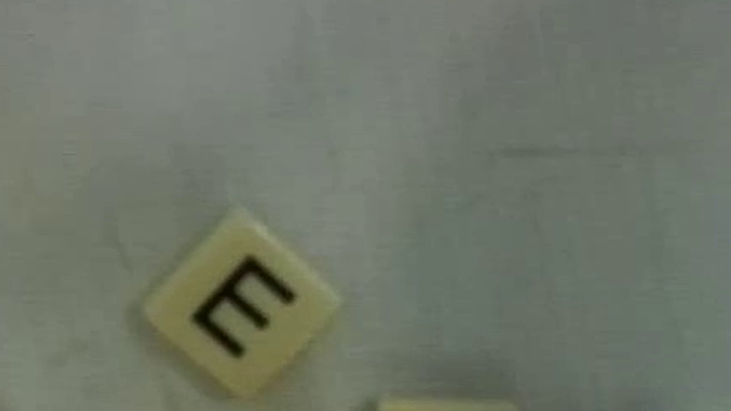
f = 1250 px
Jaw opening for the small tile near column 242, row 306 in m? Round it.
Answer: About 0.02 m
Distance of the small tile near column 242, row 306 from the lens in m? Round it.
Answer: About 0.16 m
